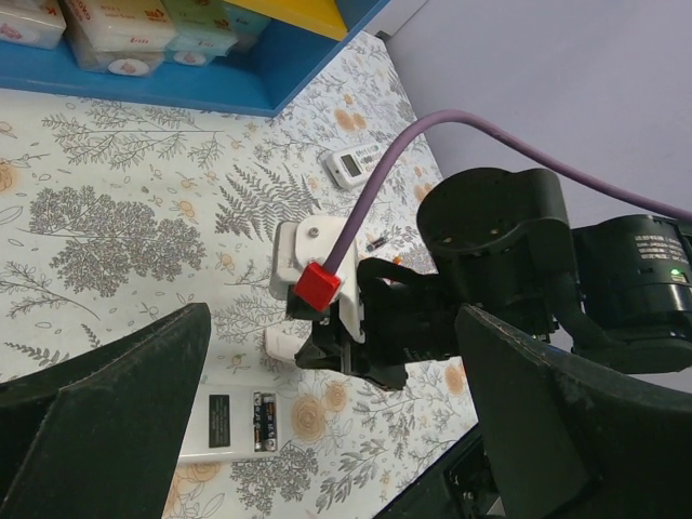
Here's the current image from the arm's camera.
How far apart sideways are the gripper tips and the battery at 267,399, and in what direction, in millimeters?
left: 57 mm
how far ahead along the gripper direction is the battery at 267,399
I need it in millimeters.
about 55 mm
